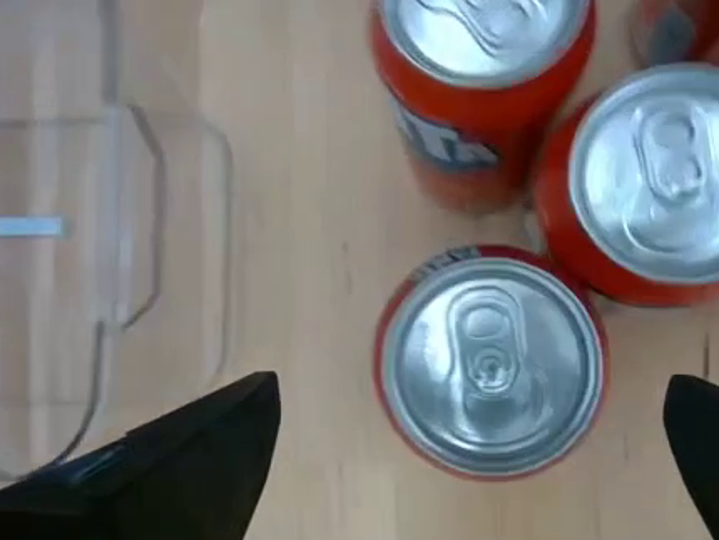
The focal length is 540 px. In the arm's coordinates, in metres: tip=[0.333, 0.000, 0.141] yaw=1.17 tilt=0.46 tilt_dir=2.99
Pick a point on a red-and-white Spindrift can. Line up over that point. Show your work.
Red-and-white Spindrift can: at (489, 333)
Going straight down, the gripper lands at: (459, 394)
Offset right in the image ≈ 0.007 m
Offset up in the image ≈ 0.016 m
Image right, in the arm's axes = (cos(yaw), sin(yaw)) = (cos(1.17), sin(1.17)) = (0.390, 0.921)
Image up, in the arm's axes = (-sin(yaw), cos(yaw)) = (-0.921, 0.390)
Move = offset right · image right + offset up · image up = 0.007 · (0.390, 0.921) + 0.016 · (-0.921, 0.390) = (-0.012, 0.013) m
New position = tip + move = (0.333, 0.000) + (-0.012, 0.013) = (0.321, 0.013) m
Length of the move = √((-0.012)² + 0.013²) = 0.018 m
Lined up before moving (within 0.02 m)? 0.018 < 0.02, so yes
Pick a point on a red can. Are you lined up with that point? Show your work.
Red can: at (480, 61)
Going straight down, the gripper lands at: (459, 394)
Offset right in the image ≈ 0.006 m
Offset up in the image ≈ 0.086 m
Image right, in the arm's axes = (cos(yaw), sin(yaw)) = (cos(1.17), sin(1.17)) = (0.390, 0.921)
Image up, in the arm's axes = (-sin(yaw), cos(yaw)) = (-0.921, 0.390)
Move = offset right · image right + offset up · image up = 0.006 · (0.390, 0.921) + 0.086 · (-0.921, 0.390) = (-0.077, 0.039) m
New position = tip + move = (0.333, 0.000) + (-0.077, 0.039) = (0.256, 0.039) m
Length of the move = √((-0.077)² + 0.039²) = 0.086 m
Lined up (within 0.02 m)? 0.086 ≥ 0.02, so no
